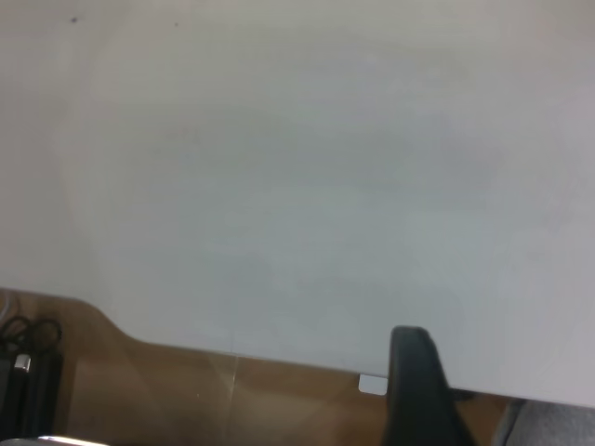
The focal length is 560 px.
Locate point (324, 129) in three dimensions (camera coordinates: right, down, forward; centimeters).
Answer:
(2.8, -8.4, 48.1)

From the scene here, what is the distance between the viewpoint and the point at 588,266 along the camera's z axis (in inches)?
17.51

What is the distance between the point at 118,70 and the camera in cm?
50.0

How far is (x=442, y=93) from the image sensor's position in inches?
19.17

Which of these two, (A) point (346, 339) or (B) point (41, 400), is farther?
(B) point (41, 400)

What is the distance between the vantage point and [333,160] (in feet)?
1.552

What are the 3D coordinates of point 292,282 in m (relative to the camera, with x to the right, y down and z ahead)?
(0.000, 0.043, 0.447)

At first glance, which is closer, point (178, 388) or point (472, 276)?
point (472, 276)

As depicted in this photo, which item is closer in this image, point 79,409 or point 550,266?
point 550,266

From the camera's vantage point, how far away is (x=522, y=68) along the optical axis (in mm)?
491

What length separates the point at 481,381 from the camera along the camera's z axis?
42.4 cm

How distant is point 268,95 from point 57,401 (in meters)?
1.227

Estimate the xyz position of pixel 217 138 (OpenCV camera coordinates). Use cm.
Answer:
(-6.4, -7.6, 48.1)

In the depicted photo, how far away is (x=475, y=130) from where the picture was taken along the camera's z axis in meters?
0.477

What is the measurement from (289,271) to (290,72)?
0.580 ft

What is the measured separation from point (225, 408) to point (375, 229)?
1.088 m

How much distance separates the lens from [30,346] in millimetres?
1452

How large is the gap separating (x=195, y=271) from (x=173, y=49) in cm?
20.2

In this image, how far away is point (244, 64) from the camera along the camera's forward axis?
0.499m

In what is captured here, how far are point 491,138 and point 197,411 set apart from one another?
45.54 inches

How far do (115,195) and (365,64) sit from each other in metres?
0.241
